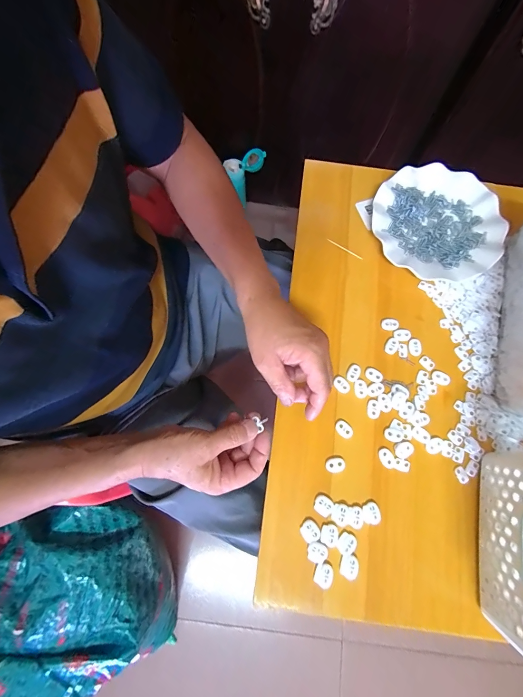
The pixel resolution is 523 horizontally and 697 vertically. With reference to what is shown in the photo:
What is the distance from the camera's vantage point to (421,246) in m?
0.440

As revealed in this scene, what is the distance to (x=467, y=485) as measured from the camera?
0.369 m

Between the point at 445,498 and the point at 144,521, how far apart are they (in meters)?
0.548

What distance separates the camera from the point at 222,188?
0.356 metres

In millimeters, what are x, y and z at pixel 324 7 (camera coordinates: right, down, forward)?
(108, -587, 532)

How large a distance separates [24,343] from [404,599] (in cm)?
44.9

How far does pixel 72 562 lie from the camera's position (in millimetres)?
530

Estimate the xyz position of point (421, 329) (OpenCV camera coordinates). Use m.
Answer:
(0.218, -0.026, 0.420)

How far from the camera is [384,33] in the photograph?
1.924 ft

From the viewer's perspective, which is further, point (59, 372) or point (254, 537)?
point (254, 537)

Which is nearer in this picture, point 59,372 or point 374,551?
point 59,372

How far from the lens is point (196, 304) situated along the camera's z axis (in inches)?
19.76

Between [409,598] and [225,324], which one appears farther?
[225,324]

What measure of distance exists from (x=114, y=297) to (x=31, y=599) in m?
0.568

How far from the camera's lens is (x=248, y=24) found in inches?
22.38

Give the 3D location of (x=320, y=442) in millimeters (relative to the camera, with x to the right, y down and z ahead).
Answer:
(72, 115, 378)

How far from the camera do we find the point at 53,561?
0.528 meters

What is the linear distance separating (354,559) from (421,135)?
92.8cm

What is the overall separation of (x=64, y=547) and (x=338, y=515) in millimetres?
497

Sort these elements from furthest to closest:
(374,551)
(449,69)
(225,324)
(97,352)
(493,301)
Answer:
(449,69) > (225,324) > (493,301) > (374,551) > (97,352)

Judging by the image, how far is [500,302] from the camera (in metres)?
0.422

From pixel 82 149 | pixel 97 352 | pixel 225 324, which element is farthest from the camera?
pixel 225 324

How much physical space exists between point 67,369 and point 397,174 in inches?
19.55
